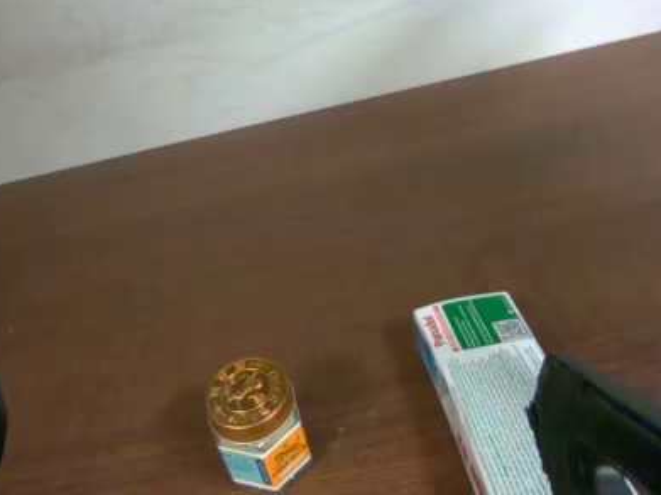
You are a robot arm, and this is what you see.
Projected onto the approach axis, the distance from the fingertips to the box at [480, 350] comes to 0.13 m.
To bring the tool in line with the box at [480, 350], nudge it right.
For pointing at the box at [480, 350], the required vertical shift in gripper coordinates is down.
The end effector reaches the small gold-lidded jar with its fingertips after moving 0.01 m to the left, 0.12 m down and 0.10 m forward.
